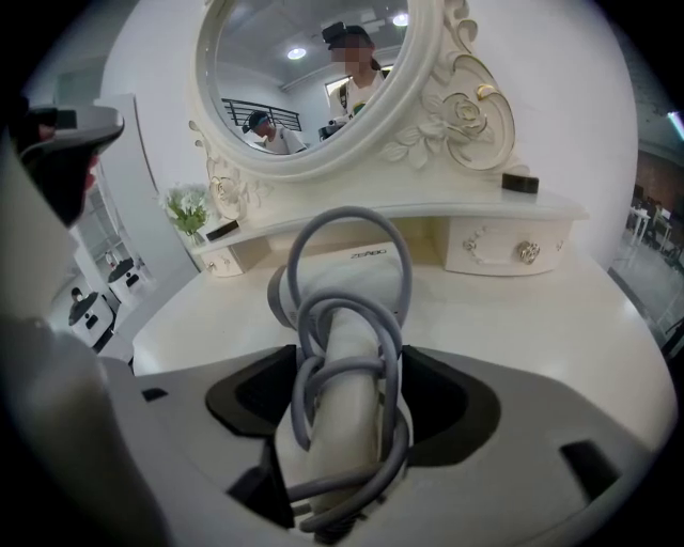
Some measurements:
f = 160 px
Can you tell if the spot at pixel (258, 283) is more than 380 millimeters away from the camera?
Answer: no
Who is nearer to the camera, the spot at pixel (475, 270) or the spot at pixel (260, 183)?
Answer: the spot at pixel (475, 270)
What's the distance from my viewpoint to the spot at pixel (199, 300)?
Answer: 282 millimeters
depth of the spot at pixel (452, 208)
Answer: 125 millimeters
